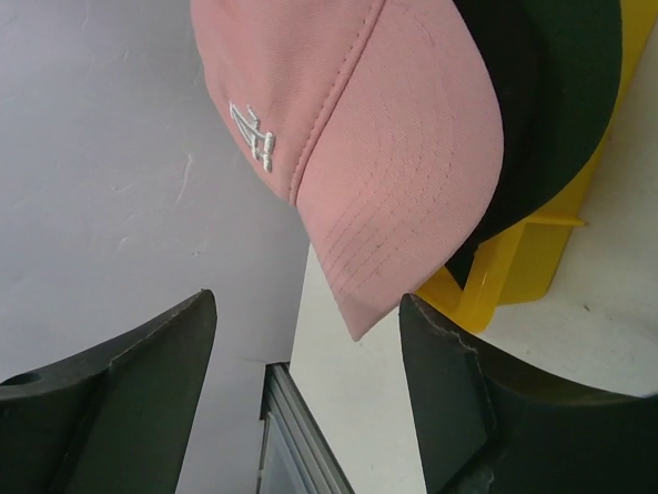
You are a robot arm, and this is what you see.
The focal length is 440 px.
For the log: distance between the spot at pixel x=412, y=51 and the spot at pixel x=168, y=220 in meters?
Approximately 0.415 meters.

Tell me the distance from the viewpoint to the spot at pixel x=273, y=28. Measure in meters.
That's 0.165 meters.

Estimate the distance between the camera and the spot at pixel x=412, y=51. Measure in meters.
The depth is 0.153 meters.

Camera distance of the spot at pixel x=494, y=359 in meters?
Looks like 0.091 meters.

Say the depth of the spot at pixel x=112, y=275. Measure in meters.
Approximately 0.502 meters.

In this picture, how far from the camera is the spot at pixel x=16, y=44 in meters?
Close to 0.399 meters.

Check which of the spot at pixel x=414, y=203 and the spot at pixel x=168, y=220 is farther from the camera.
Farther: the spot at pixel x=168, y=220

